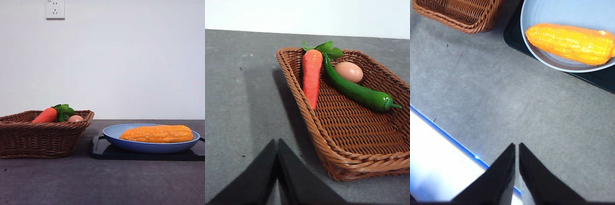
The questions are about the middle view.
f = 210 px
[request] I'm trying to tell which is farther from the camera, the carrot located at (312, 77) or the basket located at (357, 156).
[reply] The carrot
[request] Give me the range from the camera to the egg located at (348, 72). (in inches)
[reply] ~16.2 inches
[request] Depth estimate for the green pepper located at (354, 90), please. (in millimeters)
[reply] ~371 millimeters
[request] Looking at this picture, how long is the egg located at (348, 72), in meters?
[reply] ~0.056 meters
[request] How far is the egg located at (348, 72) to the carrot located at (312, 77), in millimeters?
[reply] ~93 millimeters
